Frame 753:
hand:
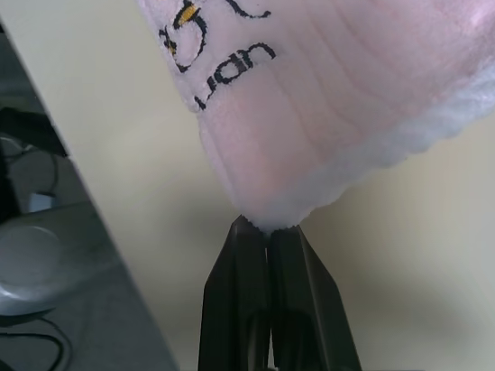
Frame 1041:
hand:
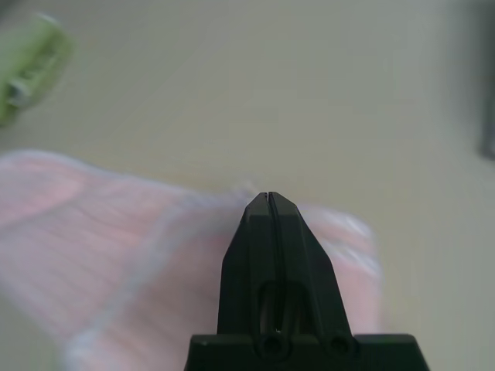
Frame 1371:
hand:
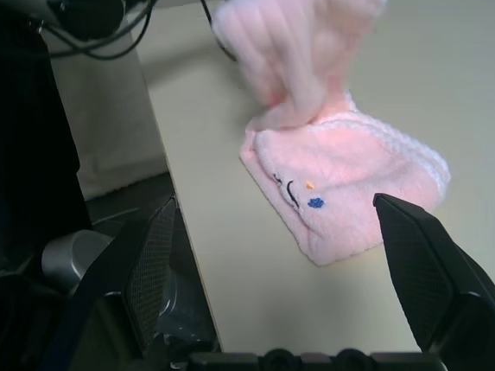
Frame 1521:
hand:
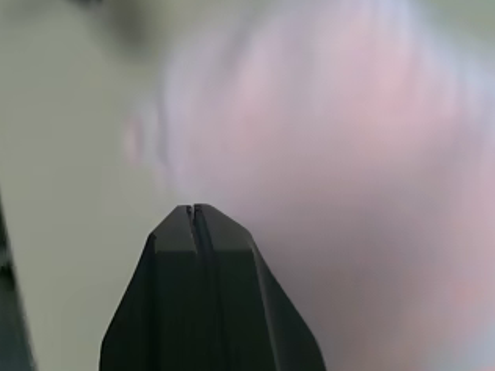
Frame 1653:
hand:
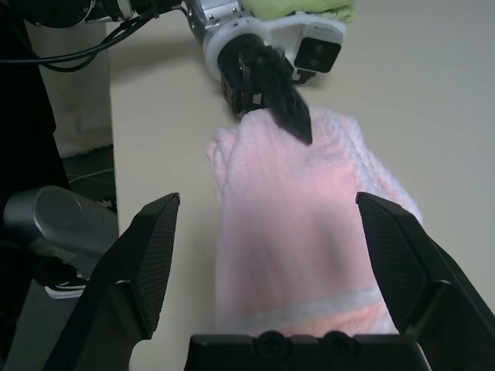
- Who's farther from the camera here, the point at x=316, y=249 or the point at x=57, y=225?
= point at x=57, y=225
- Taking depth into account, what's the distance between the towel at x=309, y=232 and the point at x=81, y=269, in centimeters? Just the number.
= 35.4
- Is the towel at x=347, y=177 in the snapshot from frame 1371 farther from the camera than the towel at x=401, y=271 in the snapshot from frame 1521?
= Yes
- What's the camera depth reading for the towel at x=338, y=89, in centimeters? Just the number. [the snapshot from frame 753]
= 11.3
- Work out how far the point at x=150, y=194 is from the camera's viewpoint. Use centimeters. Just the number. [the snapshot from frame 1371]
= 121.6
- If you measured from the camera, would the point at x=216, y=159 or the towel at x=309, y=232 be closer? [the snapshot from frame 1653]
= towel at x=309, y=232
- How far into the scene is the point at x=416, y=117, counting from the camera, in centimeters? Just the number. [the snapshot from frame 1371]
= 34.6
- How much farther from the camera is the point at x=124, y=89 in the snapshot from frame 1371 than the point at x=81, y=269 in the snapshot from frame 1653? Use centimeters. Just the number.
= 63.4
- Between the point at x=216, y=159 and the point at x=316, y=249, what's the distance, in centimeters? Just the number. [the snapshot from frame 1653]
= 11.6
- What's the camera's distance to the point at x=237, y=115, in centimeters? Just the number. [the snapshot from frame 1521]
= 28.1
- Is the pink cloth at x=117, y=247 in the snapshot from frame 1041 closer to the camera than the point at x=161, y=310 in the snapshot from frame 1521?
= No
